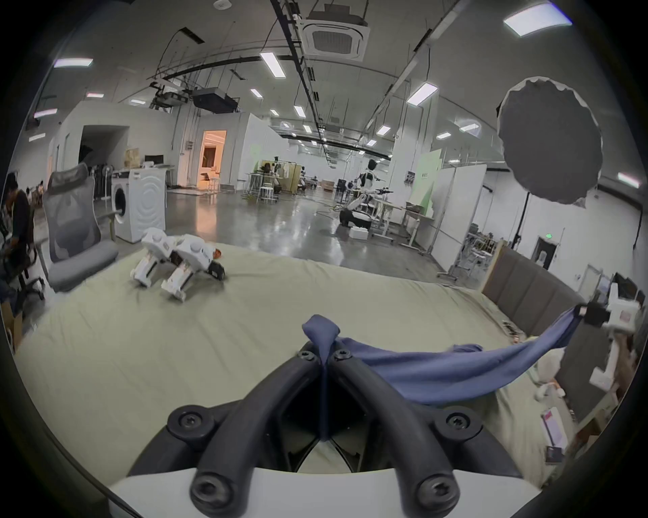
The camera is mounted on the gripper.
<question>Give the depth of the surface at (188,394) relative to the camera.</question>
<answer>Approx. 24.1 cm.</answer>
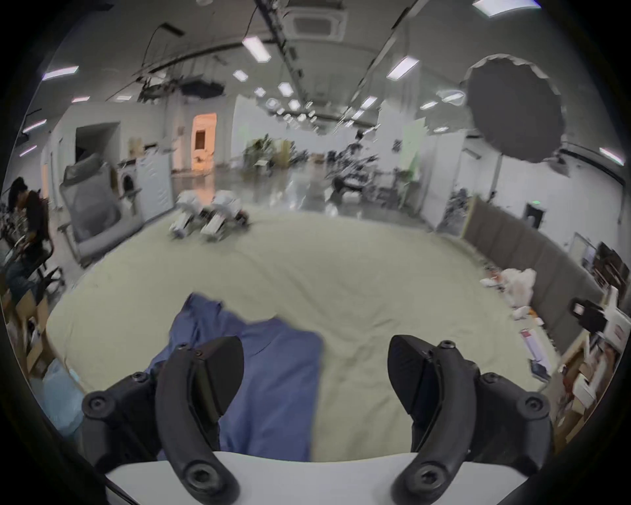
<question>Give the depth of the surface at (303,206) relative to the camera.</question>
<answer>Approx. 294.4 cm.</answer>
